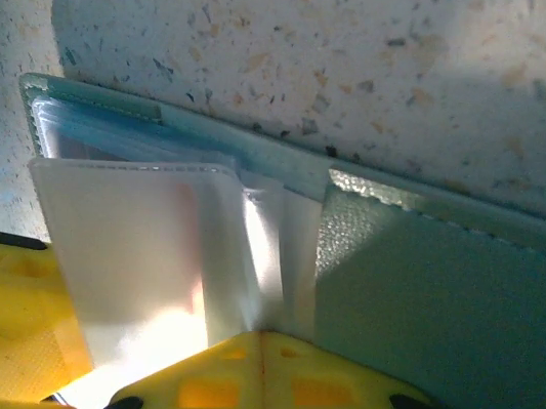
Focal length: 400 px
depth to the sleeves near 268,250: 0.078 m
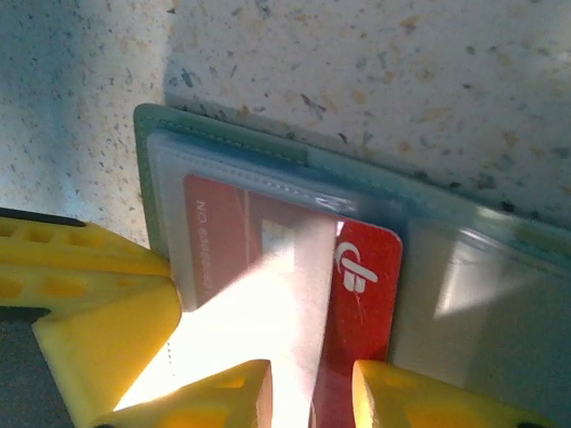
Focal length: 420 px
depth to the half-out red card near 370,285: 0.083 m
